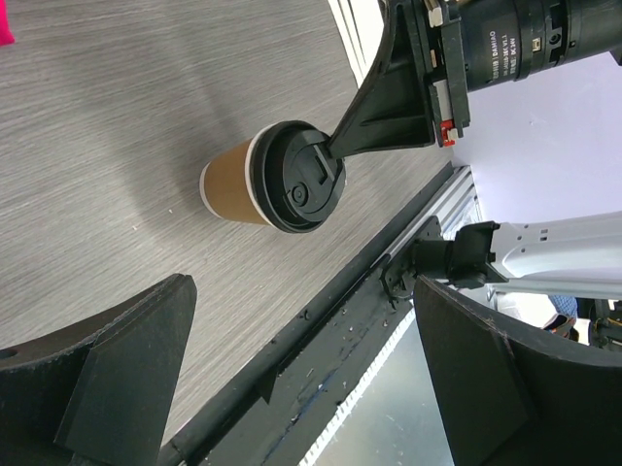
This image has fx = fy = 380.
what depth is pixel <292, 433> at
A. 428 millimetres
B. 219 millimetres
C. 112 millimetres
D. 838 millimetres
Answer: A
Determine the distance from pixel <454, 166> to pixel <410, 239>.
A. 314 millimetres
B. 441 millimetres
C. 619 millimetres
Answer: A
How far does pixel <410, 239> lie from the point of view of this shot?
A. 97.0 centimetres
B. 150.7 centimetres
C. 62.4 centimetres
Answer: C
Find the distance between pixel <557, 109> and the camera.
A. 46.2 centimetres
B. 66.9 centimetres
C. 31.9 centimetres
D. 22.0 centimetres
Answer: B
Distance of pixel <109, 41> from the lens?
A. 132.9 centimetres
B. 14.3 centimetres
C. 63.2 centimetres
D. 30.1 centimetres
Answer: D
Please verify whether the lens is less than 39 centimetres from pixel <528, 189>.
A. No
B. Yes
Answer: A
